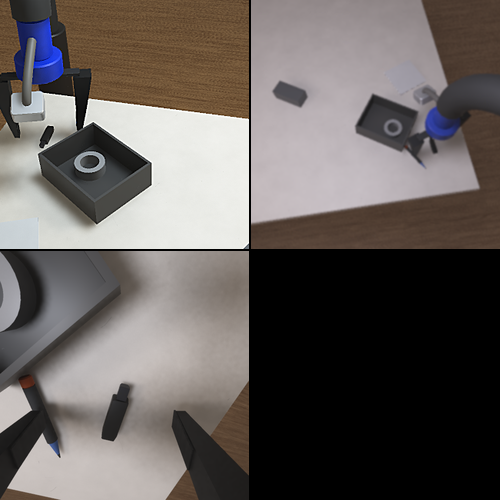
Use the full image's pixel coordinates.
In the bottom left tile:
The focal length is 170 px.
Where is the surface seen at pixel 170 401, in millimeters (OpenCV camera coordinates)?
(39, 23, 146)

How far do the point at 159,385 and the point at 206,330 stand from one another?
5.5 centimetres

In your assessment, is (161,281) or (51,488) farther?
(51,488)

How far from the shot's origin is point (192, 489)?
149.3 cm

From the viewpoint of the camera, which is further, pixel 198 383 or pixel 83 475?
pixel 83 475

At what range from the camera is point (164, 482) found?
0.603ft

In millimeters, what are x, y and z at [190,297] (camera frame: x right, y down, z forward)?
(45, -53, 115)

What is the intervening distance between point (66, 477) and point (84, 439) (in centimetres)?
5.5

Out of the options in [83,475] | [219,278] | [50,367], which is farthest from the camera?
[83,475]

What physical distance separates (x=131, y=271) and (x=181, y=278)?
3.3 cm

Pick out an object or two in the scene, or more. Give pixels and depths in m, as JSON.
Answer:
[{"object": "plug", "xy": [115, 413], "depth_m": 0.137}, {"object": "pen", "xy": [38, 406], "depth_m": 0.136}]

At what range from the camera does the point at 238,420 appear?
1.220 metres

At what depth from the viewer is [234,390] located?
0.469 feet

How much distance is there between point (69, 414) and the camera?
14.9cm

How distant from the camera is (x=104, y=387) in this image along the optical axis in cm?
14.0

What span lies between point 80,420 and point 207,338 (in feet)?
0.413

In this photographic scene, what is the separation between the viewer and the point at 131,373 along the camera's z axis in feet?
0.445

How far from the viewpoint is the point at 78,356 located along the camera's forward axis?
13.0cm
